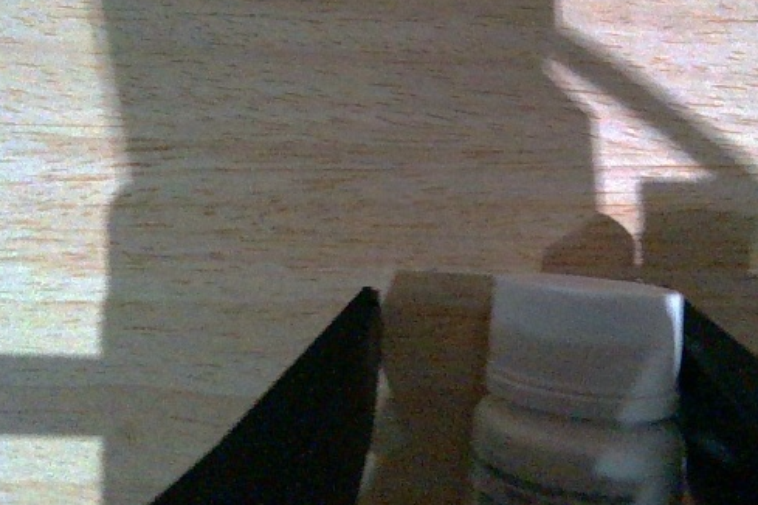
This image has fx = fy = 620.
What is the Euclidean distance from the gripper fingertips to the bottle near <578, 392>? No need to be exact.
0.02 m.

